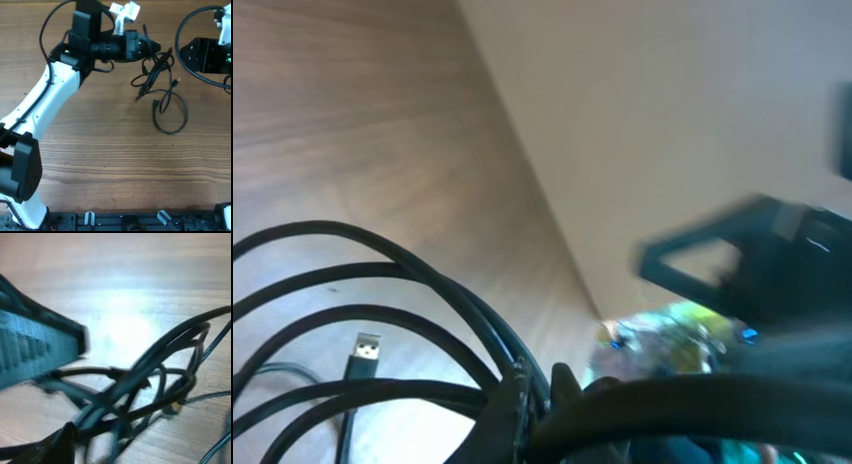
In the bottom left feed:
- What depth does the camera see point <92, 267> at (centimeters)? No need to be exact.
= 55
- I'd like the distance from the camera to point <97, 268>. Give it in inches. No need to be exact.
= 21
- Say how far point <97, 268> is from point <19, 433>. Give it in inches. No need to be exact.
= 13
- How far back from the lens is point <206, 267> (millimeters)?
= 414
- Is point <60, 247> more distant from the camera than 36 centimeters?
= yes
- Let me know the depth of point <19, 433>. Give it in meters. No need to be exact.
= 0.57
